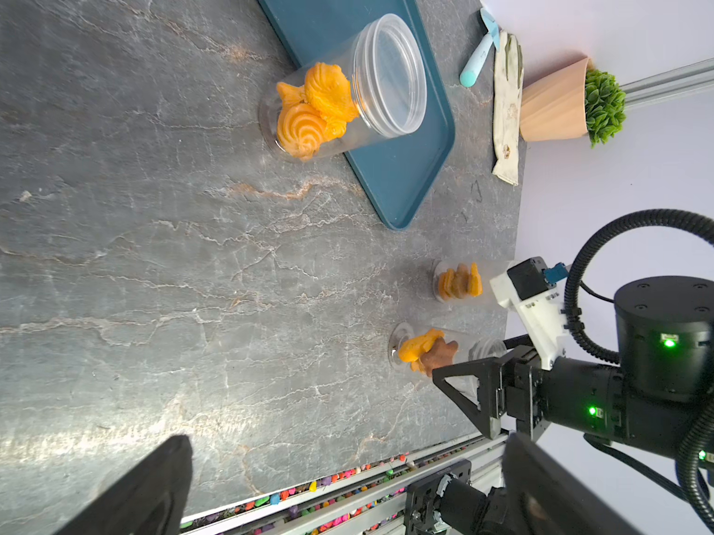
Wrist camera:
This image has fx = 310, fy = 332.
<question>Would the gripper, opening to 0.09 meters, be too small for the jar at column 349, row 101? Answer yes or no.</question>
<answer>No.</answer>
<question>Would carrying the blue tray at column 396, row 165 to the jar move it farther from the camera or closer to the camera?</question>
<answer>closer</answer>
